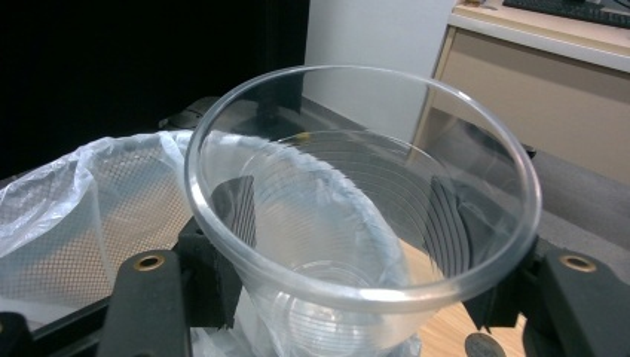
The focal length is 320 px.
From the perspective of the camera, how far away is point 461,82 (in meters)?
1.35

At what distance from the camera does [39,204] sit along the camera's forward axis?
21.7 cm

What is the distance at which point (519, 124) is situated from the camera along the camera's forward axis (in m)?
1.27

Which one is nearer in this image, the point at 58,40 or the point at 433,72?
the point at 58,40

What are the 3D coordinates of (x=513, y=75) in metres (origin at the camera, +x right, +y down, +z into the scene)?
(0.748, -0.387, 1.206)

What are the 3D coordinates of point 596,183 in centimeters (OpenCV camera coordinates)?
(146.1, 2.9, 166.0)

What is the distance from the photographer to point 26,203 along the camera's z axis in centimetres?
21.3

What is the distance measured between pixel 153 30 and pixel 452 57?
127.1 centimetres

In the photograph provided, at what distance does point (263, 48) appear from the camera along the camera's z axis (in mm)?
1521

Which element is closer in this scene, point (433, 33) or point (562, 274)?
point (562, 274)

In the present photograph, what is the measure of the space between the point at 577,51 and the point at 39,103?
71.69 inches

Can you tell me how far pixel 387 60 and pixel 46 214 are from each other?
152.6 cm

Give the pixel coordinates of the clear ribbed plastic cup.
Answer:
(357, 223)

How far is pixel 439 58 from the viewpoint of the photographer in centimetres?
135.7

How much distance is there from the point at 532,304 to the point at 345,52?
5.698ft

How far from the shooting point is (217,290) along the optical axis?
7.7 cm

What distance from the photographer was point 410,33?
1.39m

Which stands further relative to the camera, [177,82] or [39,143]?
[177,82]
